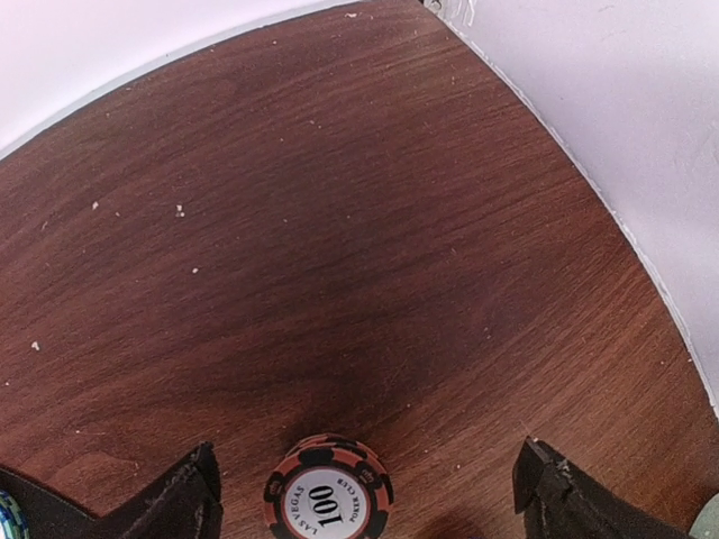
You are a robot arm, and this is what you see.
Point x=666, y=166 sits 18.8cm from the camera.
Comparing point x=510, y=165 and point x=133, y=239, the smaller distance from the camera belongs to point x=133, y=239.
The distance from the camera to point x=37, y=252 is 16.8cm.
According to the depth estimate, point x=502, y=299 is 17.2cm from the camera.
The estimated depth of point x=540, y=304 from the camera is 17.2cm.
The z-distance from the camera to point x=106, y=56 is 20.4cm.
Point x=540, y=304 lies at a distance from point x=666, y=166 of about 14.0cm.
